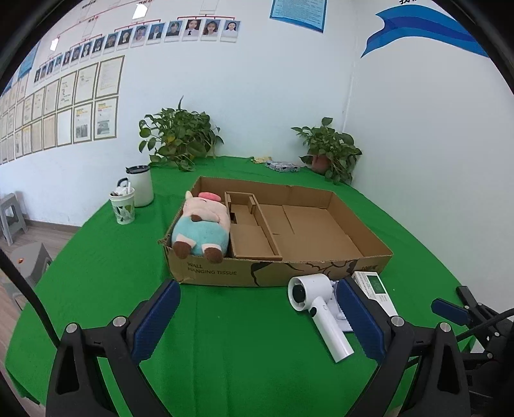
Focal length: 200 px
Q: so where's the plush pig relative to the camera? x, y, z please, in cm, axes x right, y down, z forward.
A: (-9.4, 1.7, 31.8)
